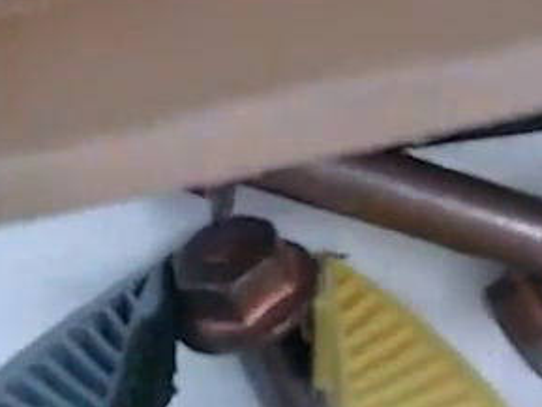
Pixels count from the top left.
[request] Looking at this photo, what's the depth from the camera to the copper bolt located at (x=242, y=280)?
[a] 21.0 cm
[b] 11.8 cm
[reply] [b]
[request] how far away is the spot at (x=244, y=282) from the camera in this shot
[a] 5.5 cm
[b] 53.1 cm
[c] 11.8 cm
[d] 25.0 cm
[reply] [c]
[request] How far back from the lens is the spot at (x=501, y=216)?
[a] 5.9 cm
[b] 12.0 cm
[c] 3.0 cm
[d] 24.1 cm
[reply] [b]
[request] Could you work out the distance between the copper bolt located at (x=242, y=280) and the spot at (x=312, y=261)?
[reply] 1.2 cm
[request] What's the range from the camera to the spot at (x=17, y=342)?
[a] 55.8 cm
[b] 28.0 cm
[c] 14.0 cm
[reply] [c]
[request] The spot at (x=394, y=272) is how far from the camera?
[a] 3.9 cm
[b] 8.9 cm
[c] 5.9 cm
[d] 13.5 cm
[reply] [d]
